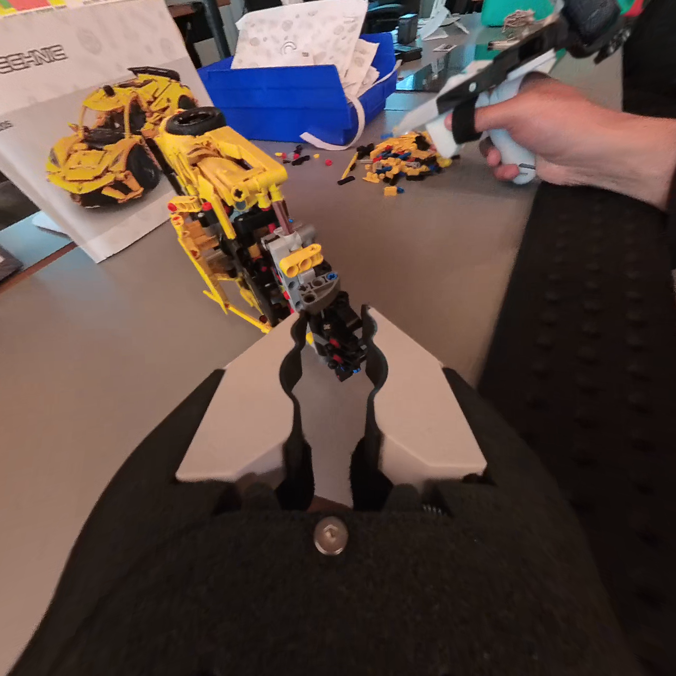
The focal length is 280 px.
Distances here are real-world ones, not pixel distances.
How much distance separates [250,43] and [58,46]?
35.3 centimetres

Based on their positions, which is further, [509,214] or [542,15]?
[542,15]

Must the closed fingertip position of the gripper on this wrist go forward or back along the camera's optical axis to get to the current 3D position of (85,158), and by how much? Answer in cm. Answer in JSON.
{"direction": "forward", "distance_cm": 15.4}

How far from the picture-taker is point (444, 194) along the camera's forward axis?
34.2 centimetres

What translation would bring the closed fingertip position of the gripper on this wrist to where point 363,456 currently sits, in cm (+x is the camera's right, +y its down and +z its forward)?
(1.5, 8.7, 1.9)

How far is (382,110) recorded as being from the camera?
0.558 meters

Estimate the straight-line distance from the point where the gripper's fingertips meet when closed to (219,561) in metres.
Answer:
0.119

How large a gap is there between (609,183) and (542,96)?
0.102 m

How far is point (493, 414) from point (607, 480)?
11.2cm

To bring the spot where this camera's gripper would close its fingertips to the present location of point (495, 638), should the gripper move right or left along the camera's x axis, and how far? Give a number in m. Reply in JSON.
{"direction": "right", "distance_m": 0.022}

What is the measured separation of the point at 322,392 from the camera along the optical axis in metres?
0.203

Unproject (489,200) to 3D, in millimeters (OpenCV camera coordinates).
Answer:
(172, -156, 323)

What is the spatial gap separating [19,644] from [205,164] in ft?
0.893

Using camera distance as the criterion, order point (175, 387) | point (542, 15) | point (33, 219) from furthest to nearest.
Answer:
point (542, 15) → point (33, 219) → point (175, 387)

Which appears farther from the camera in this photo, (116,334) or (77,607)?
(116,334)

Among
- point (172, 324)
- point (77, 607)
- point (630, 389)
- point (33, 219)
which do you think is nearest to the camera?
point (77, 607)

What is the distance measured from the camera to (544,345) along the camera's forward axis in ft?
0.596

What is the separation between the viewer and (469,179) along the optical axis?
1.173 feet

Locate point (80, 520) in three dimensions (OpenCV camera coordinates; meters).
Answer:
(-0.154, 0.109, 0.170)

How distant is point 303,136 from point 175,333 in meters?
0.404

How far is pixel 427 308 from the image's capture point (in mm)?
238

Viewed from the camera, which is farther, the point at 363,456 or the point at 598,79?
the point at 598,79

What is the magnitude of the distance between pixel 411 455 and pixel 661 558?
5.46 inches

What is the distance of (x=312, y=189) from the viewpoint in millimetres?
391

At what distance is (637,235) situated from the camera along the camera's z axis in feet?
0.762

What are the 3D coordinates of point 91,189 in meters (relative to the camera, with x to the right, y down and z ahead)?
(-0.274, -0.165, 0.315)

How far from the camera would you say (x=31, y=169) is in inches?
10.90
